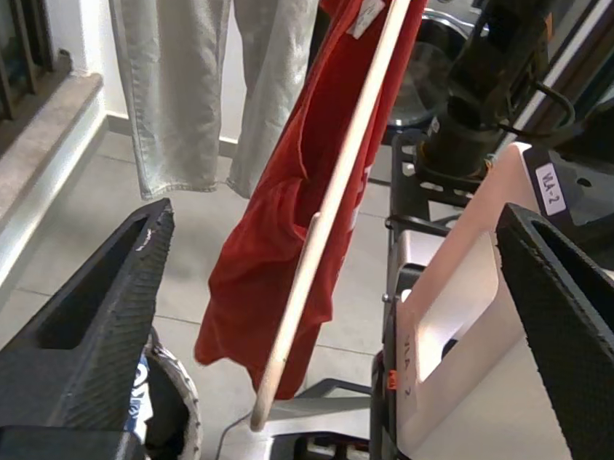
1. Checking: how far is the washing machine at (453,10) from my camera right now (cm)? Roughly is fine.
Depth: 144 cm.
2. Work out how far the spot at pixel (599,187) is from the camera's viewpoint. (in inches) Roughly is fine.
Its depth is about 11 in.
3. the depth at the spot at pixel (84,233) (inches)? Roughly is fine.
57 in, roughly.
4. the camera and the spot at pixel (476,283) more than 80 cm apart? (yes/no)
No.
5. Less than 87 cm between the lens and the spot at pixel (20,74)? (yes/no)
No.
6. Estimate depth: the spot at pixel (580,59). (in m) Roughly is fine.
I'd say 1.47 m.
